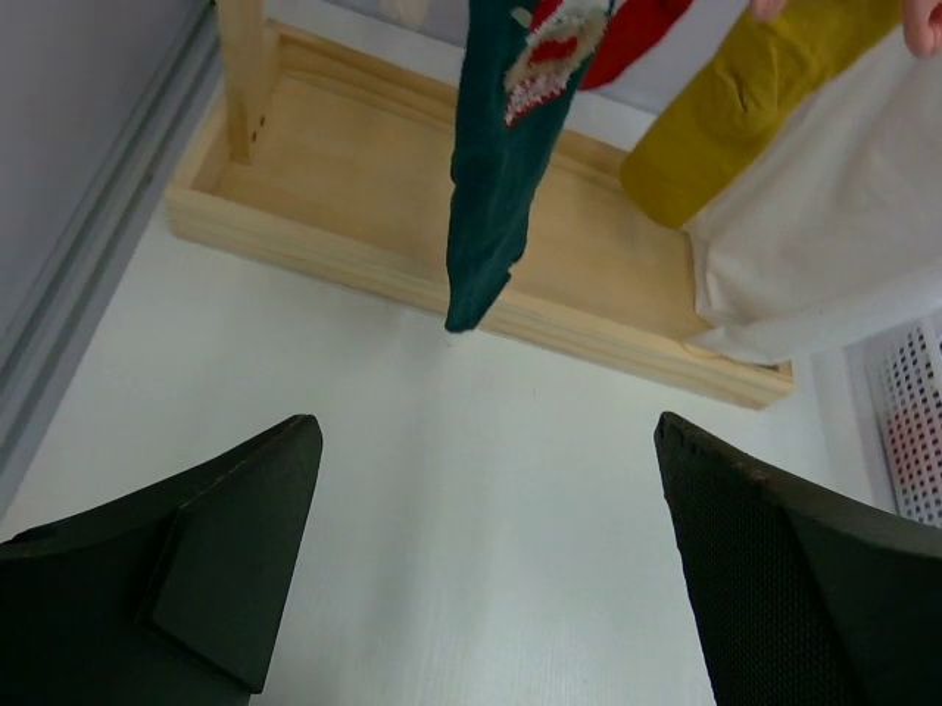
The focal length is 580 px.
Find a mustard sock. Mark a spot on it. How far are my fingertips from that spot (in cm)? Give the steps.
Where the fingertips would meet: pixel (482, 427), depth ≈ 14.9 cm
Mustard sock: pixel (733, 106), depth ≈ 40.5 cm
Forward = object depth − fingertip depth = 40.5 − 14.9 = 25.6 cm
Right of the fingertips ≈ 18.1 cm
Down from the fingertips ≈ -19.5 cm
Distance = √(forward² + right² + down²) = √(25.6² + 18.1² + (-19.5)²) = 36.9 cm
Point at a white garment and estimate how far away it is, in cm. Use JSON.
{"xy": [819, 246], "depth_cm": 49.0}
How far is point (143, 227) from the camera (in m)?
0.48
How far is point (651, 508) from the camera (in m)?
0.50
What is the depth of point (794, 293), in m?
0.51
